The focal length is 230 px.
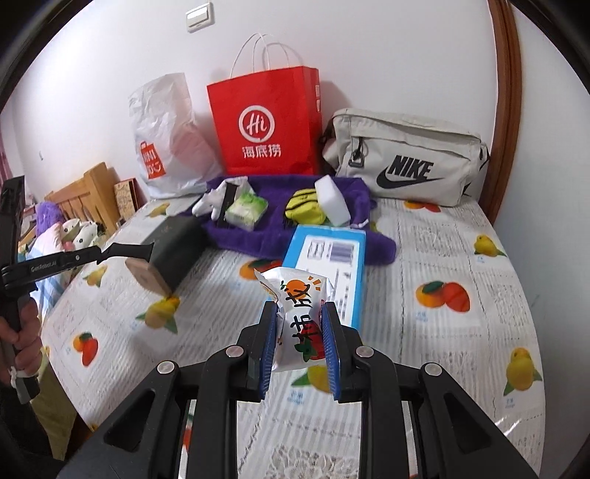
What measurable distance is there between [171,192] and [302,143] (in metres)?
0.369

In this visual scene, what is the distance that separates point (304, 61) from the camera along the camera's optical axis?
0.409 metres

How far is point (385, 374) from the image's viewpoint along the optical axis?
62mm

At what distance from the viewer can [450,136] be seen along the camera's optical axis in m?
0.347

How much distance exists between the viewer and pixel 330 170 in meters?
0.525

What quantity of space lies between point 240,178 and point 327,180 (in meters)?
0.209

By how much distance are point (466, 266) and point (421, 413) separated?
0.327 metres

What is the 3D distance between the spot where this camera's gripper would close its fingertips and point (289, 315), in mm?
18

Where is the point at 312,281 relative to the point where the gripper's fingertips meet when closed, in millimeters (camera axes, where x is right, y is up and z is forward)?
(6, 18, 1)

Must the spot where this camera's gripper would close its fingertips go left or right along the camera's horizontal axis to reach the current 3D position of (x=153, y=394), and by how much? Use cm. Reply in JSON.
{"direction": "left", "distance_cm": 4.7}

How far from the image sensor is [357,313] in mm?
194

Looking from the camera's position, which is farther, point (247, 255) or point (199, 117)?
point (199, 117)

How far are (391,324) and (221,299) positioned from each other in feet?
0.718

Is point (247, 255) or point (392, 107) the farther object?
point (392, 107)

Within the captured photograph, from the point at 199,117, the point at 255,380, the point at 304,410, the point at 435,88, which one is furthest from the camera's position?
the point at 199,117

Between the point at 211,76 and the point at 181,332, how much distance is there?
632 millimetres

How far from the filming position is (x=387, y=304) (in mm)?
260

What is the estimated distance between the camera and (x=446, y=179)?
378 millimetres

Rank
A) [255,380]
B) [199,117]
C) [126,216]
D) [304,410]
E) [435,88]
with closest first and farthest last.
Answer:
[255,380] → [304,410] → [435,88] → [199,117] → [126,216]

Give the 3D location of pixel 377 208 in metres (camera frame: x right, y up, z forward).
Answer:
(0.153, 0.082, 0.424)

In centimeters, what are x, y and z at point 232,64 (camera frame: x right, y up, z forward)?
(-18.0, 49.3, 43.3)

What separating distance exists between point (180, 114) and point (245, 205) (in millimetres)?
293

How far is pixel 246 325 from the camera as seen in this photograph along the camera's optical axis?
256 mm

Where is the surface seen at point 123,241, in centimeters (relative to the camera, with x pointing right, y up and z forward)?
(-42.3, 2.2, 42.4)

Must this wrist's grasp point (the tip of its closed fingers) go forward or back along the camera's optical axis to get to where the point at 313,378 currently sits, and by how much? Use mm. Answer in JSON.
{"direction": "forward", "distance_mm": 72}

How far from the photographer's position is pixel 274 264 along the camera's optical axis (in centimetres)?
32.7

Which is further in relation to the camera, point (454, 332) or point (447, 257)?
point (447, 257)
